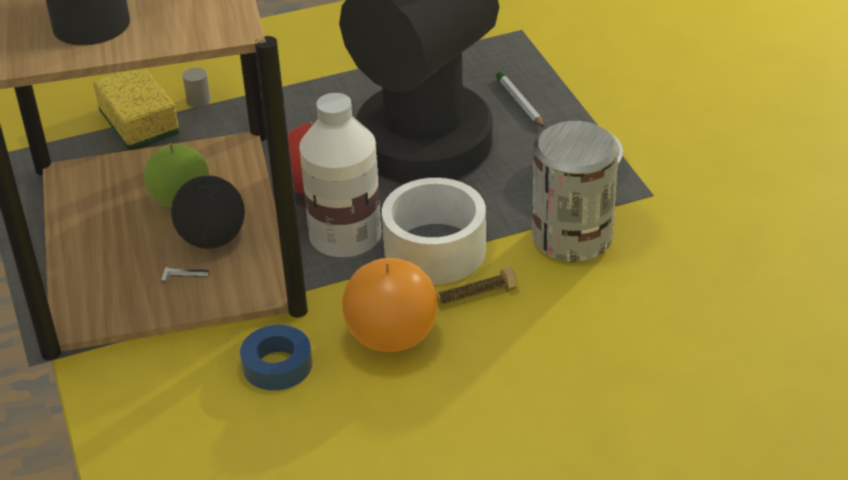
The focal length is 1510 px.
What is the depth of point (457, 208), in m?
1.388
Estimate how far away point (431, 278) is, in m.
1.340
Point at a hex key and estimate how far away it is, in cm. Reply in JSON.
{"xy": [182, 273], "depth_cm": 134.9}
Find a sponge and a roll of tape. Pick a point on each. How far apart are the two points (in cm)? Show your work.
Sponge: pixel (136, 108), depth ~ 150.2 cm
Roll of tape: pixel (436, 209), depth ~ 139.8 cm
Difference in the image plane ~ 31.6 cm
Depth difference = 150.2 - 139.8 = 10.4 cm
Total distance = sqrt(difference in the image plane**2 + depth difference**2) = sqrt(31.6**2 + 10.4**2) = 33.3 cm
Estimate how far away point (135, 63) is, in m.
1.130
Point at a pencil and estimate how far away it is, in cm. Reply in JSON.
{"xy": [519, 98], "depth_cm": 154.3}
